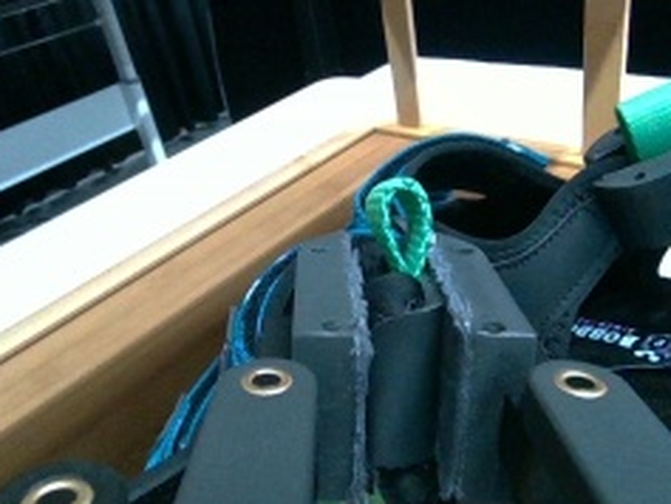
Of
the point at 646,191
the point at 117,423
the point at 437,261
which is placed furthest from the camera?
the point at 117,423

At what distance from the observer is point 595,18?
12.26 inches

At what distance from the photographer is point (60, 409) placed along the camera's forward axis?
0.862ft

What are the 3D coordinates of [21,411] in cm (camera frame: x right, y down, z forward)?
(-13.7, 7.0, 26.6)

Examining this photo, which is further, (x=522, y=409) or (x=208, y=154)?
(x=208, y=154)

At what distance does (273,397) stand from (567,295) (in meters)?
0.122

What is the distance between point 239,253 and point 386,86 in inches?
10.94

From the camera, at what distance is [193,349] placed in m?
0.281

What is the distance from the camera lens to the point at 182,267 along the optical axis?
0.342 m

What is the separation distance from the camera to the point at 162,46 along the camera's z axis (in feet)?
6.895

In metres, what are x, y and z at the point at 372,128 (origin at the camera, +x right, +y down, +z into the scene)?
(0.027, -0.091, 0.453)

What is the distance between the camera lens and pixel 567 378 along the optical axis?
7.1 cm

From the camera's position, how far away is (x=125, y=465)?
0.231 meters

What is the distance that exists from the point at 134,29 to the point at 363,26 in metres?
0.910

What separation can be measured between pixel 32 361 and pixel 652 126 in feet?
0.917

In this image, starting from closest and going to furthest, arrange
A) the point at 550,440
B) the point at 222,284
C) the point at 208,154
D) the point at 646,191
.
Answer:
the point at 550,440 → the point at 646,191 → the point at 222,284 → the point at 208,154

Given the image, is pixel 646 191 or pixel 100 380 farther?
pixel 100 380

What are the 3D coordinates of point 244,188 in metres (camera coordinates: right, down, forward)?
(-0.061, -0.043, 0.411)

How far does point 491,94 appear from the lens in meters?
0.482

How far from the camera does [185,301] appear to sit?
0.314 meters

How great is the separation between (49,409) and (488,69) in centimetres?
43.4

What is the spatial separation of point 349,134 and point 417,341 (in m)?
0.376

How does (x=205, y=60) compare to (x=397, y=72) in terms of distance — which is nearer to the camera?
(x=397, y=72)
